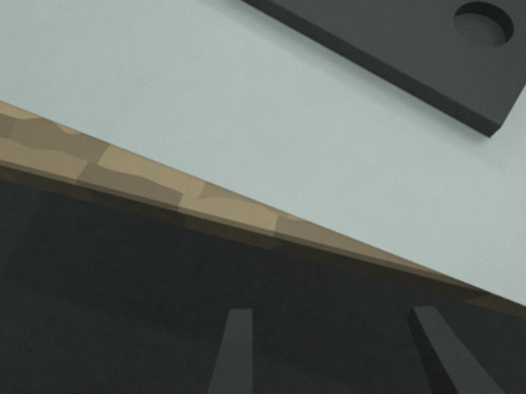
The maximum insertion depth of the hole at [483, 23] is 0.8 centimetres.
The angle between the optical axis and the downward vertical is 21 degrees.
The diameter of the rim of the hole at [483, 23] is 3.1 centimetres.
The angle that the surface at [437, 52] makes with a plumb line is 90 degrees.
